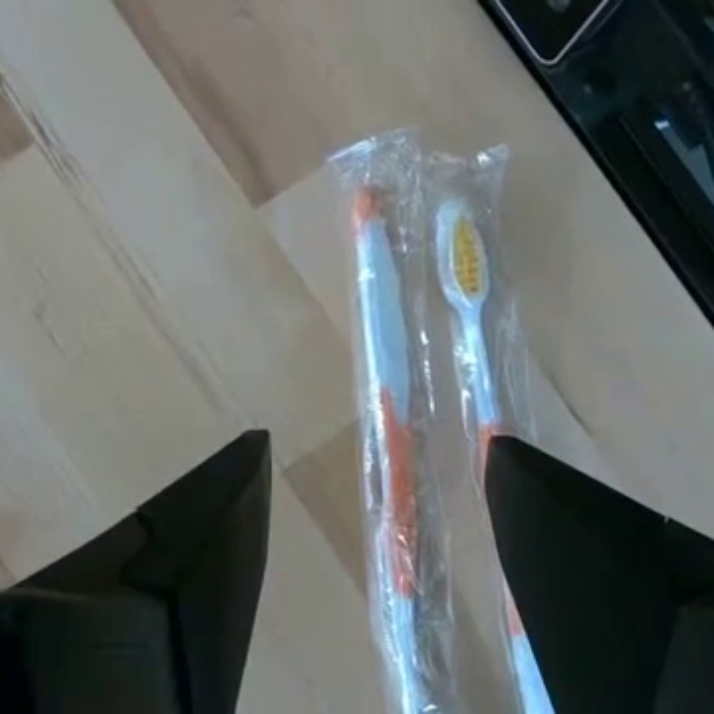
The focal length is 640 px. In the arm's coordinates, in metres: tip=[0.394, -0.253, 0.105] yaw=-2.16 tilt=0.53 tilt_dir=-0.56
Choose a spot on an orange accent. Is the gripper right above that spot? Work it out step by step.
Orange accent: at (401, 504)
Going straight down, the gripper lands at: (363, 475)
Gap right in the picture ≈ 0.011 m
Gap up in the picture ≈ -0.009 m
Picture right, in the arm's axes = (cos(yaw), sin(yaw)) = (cos(-2.16), sin(-2.16)) = (-0.556, -0.831)
Picture up, in the arm's axes = (-sin(yaw), cos(yaw)) = (0.831, -0.556)
Move = gap right * picture right + gap up * picture up = 0.011 * (-0.556, -0.831) + (-0.009) * (0.831, -0.556) = (-0.014, -0.004) m
Goal = tip + move = (0.394, -0.253) + (-0.014, -0.004) = (0.380, -0.257) m
Length of the move = sqrt((-0.014)^2 + (-0.004)^2) = 0.015 m
Lined up (within 0.02 m)? 0.015 < 0.02, so yes
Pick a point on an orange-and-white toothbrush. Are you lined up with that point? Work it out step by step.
Orange-and-white toothbrush: at (459, 240)
Going straight down, the gripper lands at: (363, 475)
Gap right in the picture ≈ 0.027 m
Gap up in the picture ≈ 0.066 m
Picture right, in the arm's axes = (cos(yaw), sin(yaw)) = (cos(-2.16), sin(-2.16)) = (-0.556, -0.831)
Picture up, in the arm's axes = (-sin(yaw), cos(yaw)) = (0.831, -0.556)
Move = gap right * picture right + gap up * picture up = 0.027 * (-0.556, -0.831) + 0.066 * (0.831, -0.556) = (0.040, -0.059) m
Goal = tip + move = (0.394, -0.253) + (0.040, -0.059) = (0.434, -0.312) m
Length of the move = sqrt(0.040^2 + (-0.059)^2) = 0.071 m
Lined up (within 0.02 m)? 0.071 >= 0.02, so no
